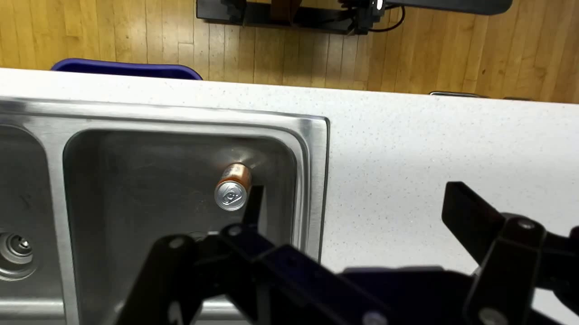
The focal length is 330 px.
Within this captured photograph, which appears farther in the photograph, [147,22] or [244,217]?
[147,22]

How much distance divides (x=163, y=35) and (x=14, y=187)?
2.839ft

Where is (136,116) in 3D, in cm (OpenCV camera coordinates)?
(-22.8, -6.9, 48.7)

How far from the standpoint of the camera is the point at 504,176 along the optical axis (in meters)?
0.571

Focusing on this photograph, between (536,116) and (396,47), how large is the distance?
91.8cm

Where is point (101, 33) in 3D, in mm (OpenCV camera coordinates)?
(-731, -502, 1277)

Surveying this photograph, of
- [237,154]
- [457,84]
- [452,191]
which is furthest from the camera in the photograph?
[457,84]

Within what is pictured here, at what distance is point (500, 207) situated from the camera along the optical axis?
1.921 feet

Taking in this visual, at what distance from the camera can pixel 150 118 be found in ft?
1.605

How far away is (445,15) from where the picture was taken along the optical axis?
53.26 inches

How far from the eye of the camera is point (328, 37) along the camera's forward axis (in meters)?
1.345

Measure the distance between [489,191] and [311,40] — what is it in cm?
98.0

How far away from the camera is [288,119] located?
512mm

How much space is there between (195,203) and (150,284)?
1.906 ft

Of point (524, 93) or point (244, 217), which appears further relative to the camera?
point (524, 93)

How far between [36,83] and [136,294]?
0.529m

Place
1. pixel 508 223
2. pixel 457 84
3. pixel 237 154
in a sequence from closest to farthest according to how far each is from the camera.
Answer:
1. pixel 508 223
2. pixel 237 154
3. pixel 457 84

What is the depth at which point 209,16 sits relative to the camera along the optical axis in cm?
121.7

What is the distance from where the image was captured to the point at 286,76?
137.7 cm

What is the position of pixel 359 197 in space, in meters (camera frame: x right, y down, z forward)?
(0.114, 0.058, 0.558)

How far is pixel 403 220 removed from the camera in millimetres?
575

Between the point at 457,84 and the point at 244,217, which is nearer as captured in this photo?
the point at 244,217

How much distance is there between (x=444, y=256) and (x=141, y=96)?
57.7 cm
